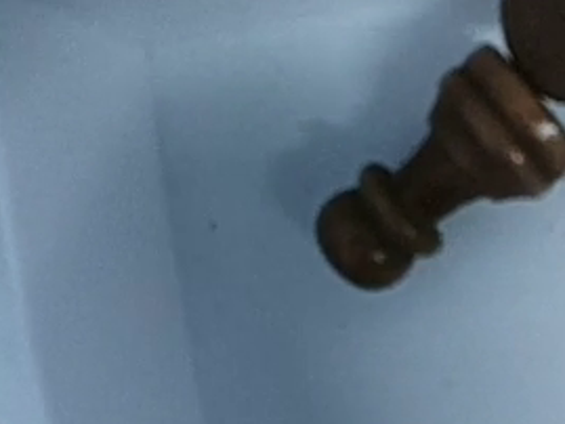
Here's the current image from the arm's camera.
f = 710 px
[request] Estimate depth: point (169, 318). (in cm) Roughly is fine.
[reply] The camera is 8 centimeters from point (169, 318).
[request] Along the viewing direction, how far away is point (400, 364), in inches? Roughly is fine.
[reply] That's 3 inches.
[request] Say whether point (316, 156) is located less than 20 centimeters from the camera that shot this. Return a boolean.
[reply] True
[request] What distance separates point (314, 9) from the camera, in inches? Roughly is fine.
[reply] Roughly 3 inches from the viewpoint.
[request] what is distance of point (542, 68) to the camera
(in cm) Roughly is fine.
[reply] Maybe 6 centimeters.
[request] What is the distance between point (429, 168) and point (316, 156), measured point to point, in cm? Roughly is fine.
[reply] My estimate is 2 centimeters.
